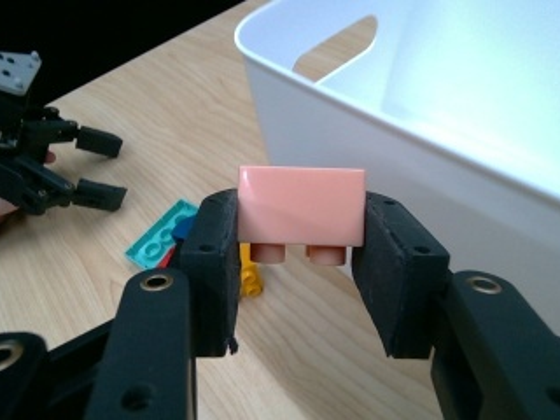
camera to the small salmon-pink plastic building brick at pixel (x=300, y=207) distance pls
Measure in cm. 9.8 cm
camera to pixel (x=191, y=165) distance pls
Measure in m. 0.358 m
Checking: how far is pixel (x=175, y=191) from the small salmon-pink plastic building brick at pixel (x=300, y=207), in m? 0.260 m
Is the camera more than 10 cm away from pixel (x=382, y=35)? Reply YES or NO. YES
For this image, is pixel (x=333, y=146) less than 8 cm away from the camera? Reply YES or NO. NO
